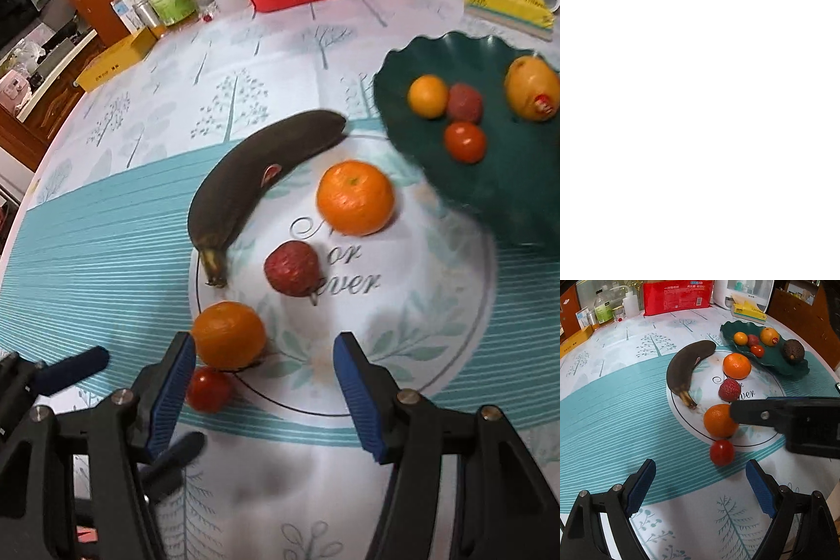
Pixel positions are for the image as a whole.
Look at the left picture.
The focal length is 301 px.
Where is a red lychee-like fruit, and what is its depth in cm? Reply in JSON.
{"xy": [293, 268], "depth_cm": 15.7}
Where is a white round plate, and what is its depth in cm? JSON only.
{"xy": [436, 313], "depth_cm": 14.5}
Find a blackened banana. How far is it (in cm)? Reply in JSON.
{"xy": [259, 172], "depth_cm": 19.9}
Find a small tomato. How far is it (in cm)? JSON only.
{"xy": [210, 388], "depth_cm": 15.1}
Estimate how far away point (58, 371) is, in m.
0.142
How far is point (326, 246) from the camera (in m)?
0.184
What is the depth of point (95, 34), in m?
1.223
